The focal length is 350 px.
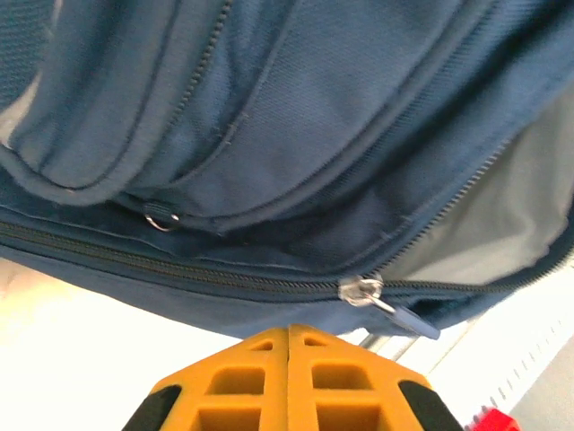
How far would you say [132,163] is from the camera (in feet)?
0.331

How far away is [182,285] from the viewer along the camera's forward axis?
0.125m

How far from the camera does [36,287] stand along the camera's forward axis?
182 mm

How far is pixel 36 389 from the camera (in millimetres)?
182

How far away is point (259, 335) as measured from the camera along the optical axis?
8.5 cm

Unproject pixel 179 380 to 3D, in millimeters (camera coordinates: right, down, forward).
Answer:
(-19, 31, 65)

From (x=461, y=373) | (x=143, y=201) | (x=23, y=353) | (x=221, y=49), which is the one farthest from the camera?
(x=461, y=373)

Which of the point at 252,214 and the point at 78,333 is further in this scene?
the point at 78,333

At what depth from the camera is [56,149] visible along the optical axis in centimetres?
10.3

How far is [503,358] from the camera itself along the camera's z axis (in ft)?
0.961

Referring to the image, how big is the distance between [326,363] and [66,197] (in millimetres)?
91

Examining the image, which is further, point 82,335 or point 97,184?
point 82,335

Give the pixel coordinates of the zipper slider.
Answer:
(360, 291)

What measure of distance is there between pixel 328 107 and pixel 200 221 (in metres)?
0.057

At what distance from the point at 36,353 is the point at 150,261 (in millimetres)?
114

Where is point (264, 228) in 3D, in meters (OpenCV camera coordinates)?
(-0.007, 0.005, 0.125)

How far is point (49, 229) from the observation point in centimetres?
12.3
